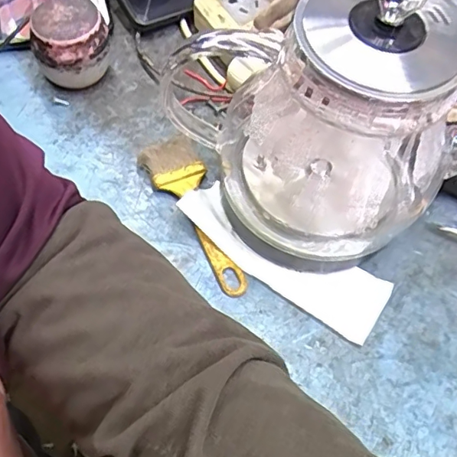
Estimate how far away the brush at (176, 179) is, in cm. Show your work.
Opposite edges: (151, 145), (246, 289)
Actual size parallel to the image plane: about 13.3 cm
Apparent size = sqrt((246 - 151)^2 + (289 - 145)^2) = 173 px
Focal length: about 500 px
Distance = focal length * actual size / apparent size = 500 * 13.3 / 173 = 38.4 cm
